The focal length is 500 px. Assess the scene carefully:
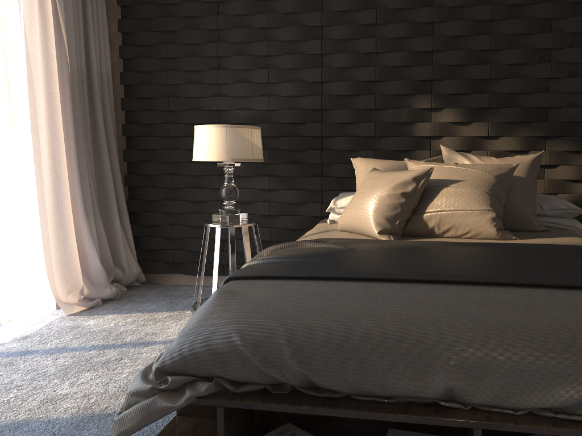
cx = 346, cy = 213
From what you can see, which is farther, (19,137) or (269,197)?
(269,197)

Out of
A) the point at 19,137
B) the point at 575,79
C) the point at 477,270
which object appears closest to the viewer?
the point at 477,270

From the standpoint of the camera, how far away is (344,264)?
1.94 meters

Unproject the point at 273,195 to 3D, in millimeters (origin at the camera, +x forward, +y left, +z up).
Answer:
(3843, 556, 134)

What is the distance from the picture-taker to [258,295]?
1742 millimetres

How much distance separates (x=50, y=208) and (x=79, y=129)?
59 centimetres

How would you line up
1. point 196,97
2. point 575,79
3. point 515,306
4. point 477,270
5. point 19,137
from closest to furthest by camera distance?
point 515,306, point 477,270, point 19,137, point 575,79, point 196,97

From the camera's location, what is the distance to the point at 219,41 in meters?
3.78

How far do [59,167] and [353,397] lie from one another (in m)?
2.60

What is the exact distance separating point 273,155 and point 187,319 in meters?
1.34

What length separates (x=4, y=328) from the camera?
2806 millimetres

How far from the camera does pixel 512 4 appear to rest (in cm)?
342

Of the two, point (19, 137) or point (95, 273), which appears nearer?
point (19, 137)

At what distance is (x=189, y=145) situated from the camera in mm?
3860

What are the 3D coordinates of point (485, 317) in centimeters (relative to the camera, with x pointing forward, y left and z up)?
(156, -44, -33)

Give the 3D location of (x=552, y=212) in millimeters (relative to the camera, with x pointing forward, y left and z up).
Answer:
(3084, -1272, 6)

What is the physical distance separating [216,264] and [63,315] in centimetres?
108

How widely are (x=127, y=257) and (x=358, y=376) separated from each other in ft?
9.38

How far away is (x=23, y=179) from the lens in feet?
9.70

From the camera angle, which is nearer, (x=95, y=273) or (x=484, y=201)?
(x=484, y=201)

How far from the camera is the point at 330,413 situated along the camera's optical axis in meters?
1.54

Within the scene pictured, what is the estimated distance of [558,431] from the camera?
4.71 feet

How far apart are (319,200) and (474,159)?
4.16ft
